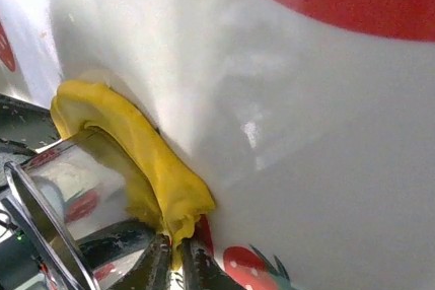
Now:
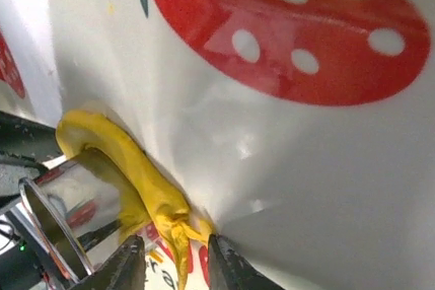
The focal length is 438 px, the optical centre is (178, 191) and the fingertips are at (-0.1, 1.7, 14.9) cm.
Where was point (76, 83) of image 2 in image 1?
[73, 46]
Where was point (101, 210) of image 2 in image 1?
[104, 201]
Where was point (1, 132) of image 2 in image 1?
out of view
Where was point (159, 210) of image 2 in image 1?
[174, 201]
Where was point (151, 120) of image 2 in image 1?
[168, 90]
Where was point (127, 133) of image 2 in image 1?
[136, 107]
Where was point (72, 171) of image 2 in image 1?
[68, 154]
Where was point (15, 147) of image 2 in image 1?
[3, 131]
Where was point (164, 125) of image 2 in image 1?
[184, 95]
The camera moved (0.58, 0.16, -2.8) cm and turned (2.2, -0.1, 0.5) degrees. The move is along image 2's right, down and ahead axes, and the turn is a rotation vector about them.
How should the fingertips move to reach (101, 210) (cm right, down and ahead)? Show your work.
Match in image 1: (104, 201)
Lens distortion: small
Without the rotation = (104, 201) rotated by (-2.2, 0.1, -0.5) degrees = (105, 218)
Shift in y = 218 - 210 = 8 px, too small to triangulate
Depth by eye: about 16.6 cm
Right of the camera = (x - centre x) * depth / focal length = (101 - 178) * 16.6 / 438 = -2.9 cm
Down from the camera = (y - centre y) * depth / focal length = (210 - 191) * 16.6 / 438 = 0.7 cm
From the fingertips = (right, down, depth) - fingertips = (-2.9, 0.7, 16.6) - (-0.1, 1.7, 14.9) = (-2.8, -1.0, 1.7) cm
Would the fingertips close on that exact spot? no
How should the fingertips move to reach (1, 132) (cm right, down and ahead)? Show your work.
Match in image 1: out of view, so can't triangulate
Depth by eye: about 22.3 cm
Right of the camera = (x - centre x) * depth / focal length = (1 - 178) * 22.3 / 438 = -9.0 cm
Down from the camera = (y - centre y) * depth / focal length = (132 - 191) * 22.3 / 438 = -3.0 cm
From the fingertips = (right, down, depth) - fingertips = (-9.0, -3.0, 22.3) - (-0.1, 1.7, 14.9) = (-8.9, -4.7, 7.4) cm
Would the fingertips close on that exact spot? no
